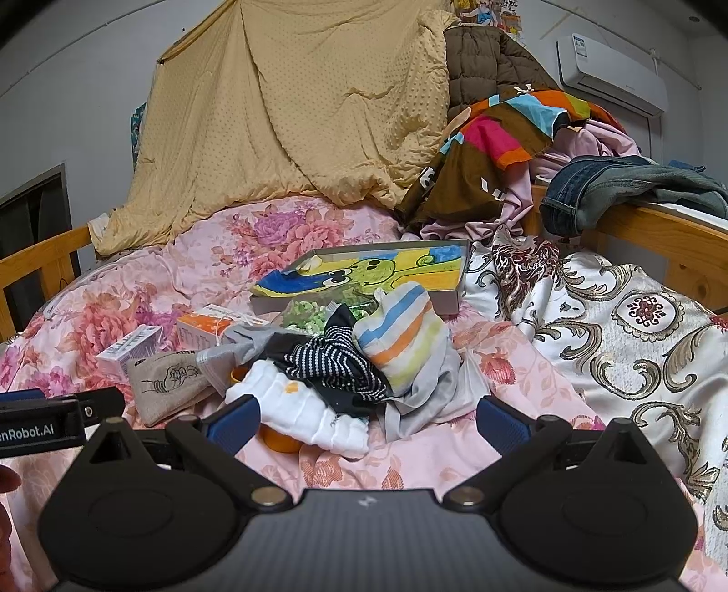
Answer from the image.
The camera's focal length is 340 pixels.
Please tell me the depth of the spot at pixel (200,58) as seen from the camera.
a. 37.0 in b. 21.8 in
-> a
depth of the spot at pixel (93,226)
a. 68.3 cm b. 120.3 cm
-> a
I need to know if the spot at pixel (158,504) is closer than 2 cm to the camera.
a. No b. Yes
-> a
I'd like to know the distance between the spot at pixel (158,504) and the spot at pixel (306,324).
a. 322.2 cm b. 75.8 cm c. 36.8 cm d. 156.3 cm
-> c
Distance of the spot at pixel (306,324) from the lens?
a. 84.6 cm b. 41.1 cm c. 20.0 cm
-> b
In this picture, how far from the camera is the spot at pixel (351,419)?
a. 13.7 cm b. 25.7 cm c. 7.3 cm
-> b
